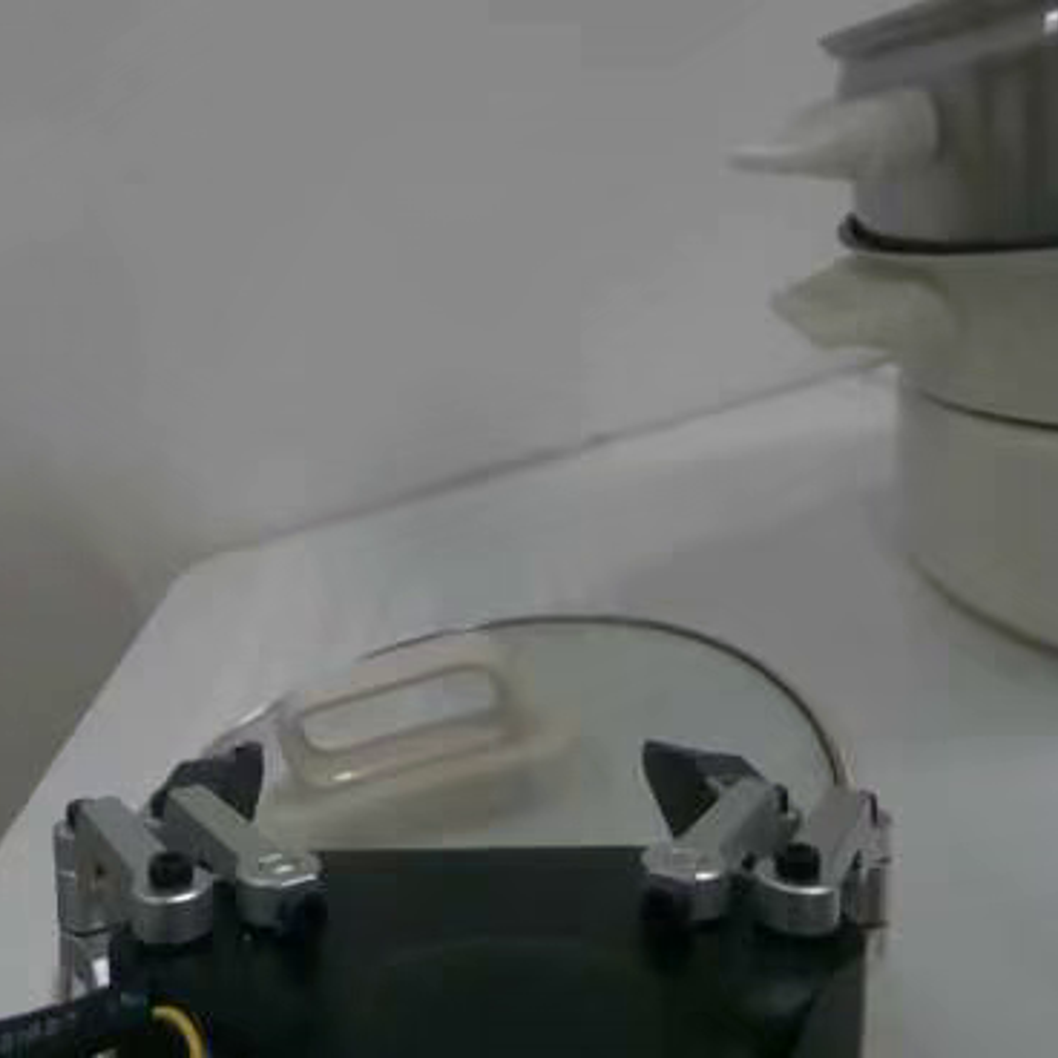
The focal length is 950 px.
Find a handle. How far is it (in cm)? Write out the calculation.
Location: (866, 136)
Endpoints: (734, 160), (938, 125)
Apparent size = sqrt((938 - 734)^2 + (160 - 125)^2) = 207 px
Actual size: about 6.8 cm
Distance = focal length * actual size / apparent size = 950 * 6.8 / 207 = 31.2 cm
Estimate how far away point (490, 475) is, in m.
0.71
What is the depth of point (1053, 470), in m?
0.29
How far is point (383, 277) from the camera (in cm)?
66.5
